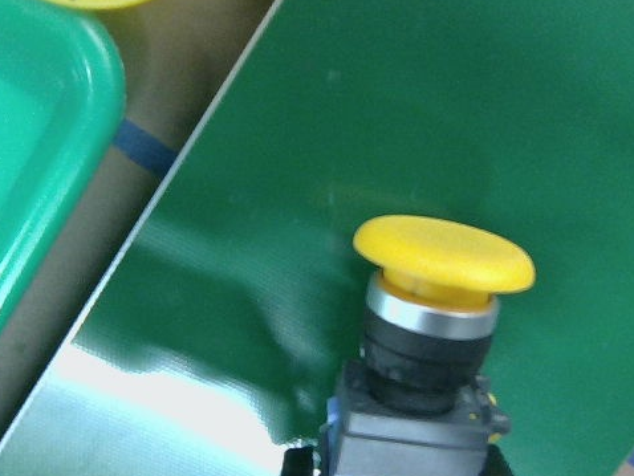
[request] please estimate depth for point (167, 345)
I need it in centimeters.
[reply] Roughly 15.1 centimeters.
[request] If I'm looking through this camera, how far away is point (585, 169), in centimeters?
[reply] 15.5 centimeters or so.
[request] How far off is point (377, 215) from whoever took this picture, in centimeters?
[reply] 15.1 centimeters from the camera.
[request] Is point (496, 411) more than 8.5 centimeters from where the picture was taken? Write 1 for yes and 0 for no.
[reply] 1
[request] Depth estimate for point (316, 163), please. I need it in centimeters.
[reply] Maybe 14.6 centimeters.
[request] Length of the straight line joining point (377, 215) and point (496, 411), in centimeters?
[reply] Roughly 5.4 centimeters.
